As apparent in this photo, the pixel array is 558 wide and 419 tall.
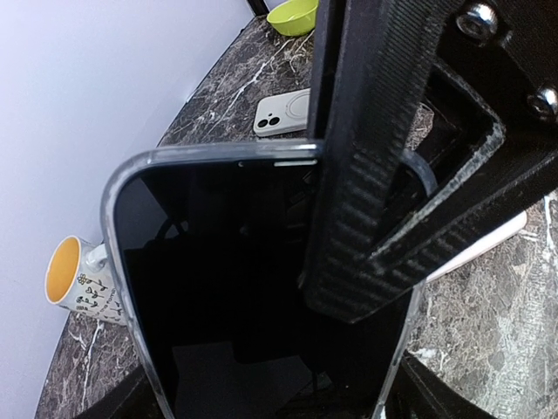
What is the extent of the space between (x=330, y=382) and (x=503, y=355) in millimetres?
216

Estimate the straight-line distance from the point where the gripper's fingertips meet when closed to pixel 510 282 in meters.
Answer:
0.240

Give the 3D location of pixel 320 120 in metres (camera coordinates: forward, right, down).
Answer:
(0.065, 0.011, -0.020)

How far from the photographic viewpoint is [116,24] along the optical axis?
16.92 inches

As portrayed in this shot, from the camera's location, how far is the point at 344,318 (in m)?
0.062

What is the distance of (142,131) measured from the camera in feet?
1.764

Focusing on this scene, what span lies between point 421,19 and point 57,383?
612mm

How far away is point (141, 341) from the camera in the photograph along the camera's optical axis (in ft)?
0.222

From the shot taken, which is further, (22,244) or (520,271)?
(22,244)

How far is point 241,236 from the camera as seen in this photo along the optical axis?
0.204 feet

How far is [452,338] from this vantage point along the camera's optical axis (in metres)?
0.208

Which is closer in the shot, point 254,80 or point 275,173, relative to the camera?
point 275,173

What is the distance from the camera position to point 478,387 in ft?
0.583

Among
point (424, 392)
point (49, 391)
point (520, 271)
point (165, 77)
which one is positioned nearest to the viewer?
point (424, 392)

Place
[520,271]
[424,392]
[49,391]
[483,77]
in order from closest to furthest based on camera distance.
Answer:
[483,77] → [424,392] → [520,271] → [49,391]

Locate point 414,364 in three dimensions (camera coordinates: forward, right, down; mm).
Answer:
(76, 43, 47)

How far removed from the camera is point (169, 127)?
1.831 ft

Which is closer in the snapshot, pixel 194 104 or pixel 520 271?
pixel 520 271

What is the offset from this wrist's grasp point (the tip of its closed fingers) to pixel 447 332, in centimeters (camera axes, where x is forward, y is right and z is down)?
(12.0, 14.9, 5.1)

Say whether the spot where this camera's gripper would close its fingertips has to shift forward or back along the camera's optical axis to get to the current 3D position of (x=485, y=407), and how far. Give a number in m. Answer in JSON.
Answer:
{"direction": "forward", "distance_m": 0.073}

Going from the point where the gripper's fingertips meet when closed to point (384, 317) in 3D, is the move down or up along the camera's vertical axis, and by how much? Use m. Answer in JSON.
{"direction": "up", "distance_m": 0.026}

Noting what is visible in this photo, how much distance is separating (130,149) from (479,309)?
59.0 centimetres

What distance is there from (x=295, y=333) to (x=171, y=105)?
0.608m

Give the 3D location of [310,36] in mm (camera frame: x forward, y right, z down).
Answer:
(509, 75, -335)

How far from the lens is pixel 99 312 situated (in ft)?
1.006

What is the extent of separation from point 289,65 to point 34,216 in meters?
0.510

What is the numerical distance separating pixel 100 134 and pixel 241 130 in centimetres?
26.4
